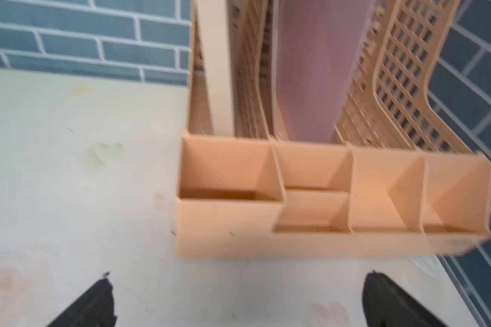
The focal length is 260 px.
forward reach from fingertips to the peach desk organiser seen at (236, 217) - 9.7 cm.
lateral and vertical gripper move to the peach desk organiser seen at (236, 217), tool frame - Right 0.1 cm and down 5.9 cm.
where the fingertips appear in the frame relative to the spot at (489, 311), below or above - Above.
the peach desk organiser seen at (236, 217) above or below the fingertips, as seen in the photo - Above.
